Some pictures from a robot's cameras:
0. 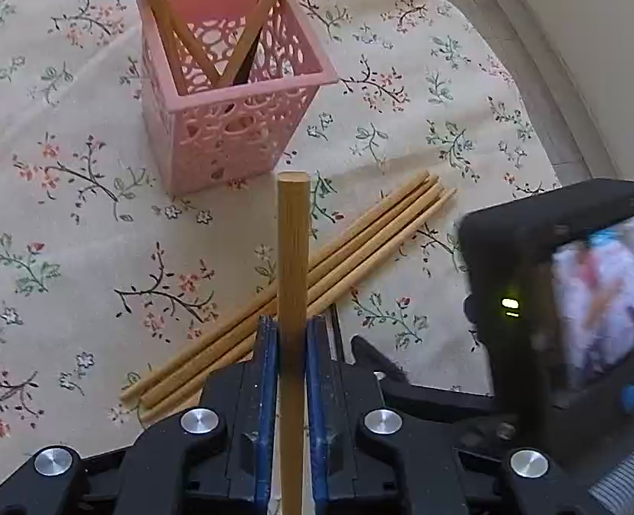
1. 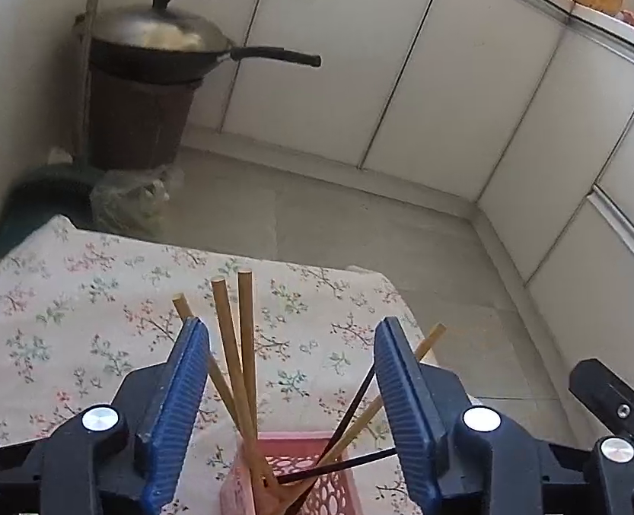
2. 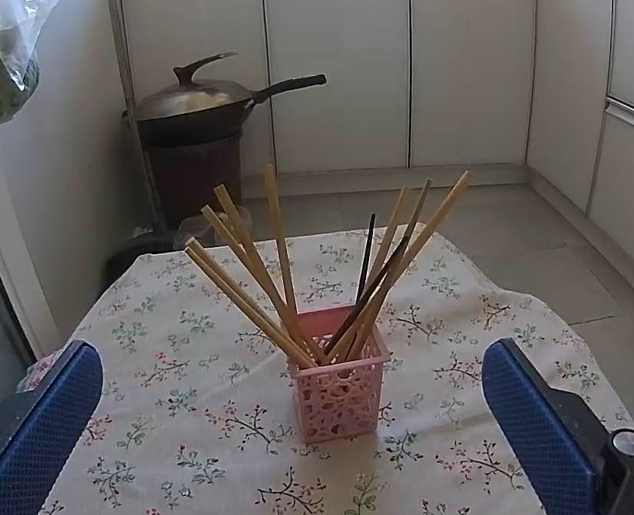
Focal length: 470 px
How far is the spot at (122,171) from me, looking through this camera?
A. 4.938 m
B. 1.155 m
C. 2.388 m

B

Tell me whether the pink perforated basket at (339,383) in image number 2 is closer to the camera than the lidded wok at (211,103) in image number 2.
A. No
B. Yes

B

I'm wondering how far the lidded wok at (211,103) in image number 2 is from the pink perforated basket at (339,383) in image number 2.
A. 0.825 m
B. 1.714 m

A

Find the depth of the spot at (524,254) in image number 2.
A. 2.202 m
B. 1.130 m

B

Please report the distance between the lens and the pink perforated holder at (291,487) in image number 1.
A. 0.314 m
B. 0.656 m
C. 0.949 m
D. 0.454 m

A

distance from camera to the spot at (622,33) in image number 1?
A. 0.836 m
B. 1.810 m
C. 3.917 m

A

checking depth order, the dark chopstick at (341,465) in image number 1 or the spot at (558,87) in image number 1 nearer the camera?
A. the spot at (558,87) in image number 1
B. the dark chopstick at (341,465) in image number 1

B

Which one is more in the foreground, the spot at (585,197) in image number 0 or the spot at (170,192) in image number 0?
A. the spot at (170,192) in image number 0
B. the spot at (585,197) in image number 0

B

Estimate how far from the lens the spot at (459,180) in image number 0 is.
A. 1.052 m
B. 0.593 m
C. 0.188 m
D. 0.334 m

D

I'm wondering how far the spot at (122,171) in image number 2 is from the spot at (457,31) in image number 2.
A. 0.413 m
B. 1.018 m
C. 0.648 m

B

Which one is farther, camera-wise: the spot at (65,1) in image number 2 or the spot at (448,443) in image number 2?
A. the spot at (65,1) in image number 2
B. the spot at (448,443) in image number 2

A

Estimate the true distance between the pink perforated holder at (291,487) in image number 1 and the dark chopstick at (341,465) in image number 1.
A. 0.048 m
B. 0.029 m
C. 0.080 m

A

